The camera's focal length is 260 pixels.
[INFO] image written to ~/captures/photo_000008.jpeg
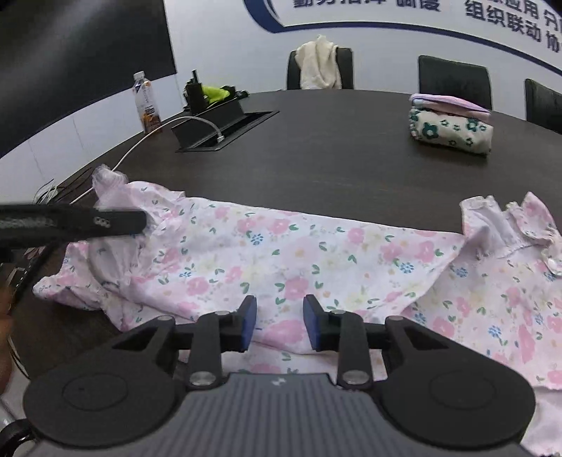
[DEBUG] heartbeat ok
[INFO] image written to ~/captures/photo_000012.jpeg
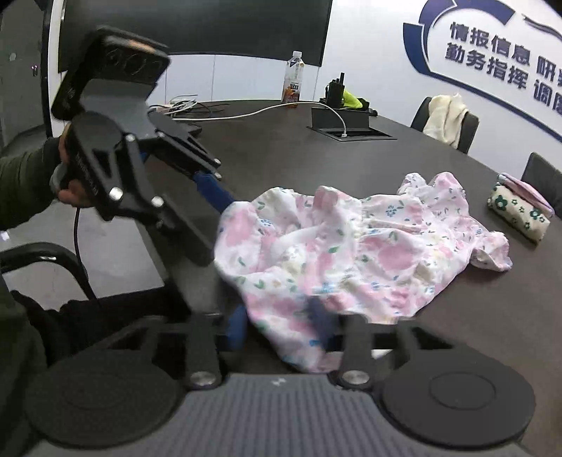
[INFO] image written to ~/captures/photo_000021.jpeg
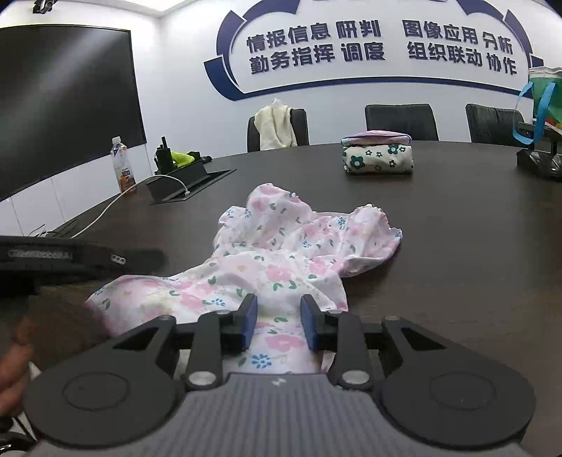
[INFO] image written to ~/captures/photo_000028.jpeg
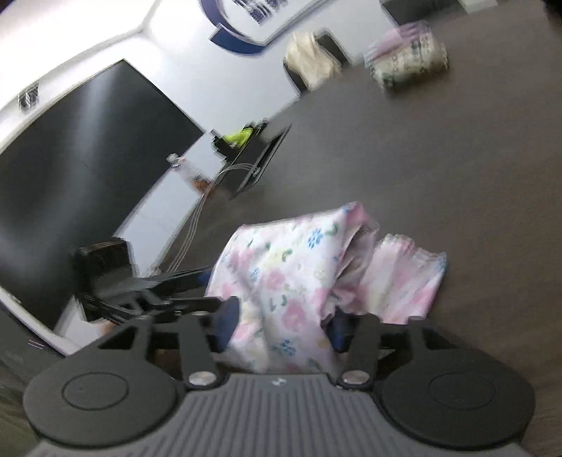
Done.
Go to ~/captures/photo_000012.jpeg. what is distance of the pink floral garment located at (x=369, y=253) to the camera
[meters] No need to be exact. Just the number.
0.19

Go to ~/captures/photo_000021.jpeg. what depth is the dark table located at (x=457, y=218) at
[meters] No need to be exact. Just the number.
0.28

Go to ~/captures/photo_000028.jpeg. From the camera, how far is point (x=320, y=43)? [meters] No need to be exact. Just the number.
1.37

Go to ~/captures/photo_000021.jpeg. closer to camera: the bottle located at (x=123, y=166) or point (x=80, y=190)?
bottle located at (x=123, y=166)

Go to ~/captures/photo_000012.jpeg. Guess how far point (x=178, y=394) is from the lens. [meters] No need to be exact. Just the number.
0.05

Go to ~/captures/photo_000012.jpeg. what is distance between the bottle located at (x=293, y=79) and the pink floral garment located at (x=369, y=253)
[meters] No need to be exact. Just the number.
0.82

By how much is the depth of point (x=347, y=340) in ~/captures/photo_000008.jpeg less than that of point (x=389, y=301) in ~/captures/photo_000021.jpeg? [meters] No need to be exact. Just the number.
0.10

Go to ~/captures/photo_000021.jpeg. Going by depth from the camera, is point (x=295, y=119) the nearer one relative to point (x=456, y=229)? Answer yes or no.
no

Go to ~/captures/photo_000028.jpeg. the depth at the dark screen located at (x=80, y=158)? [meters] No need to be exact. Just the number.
1.55

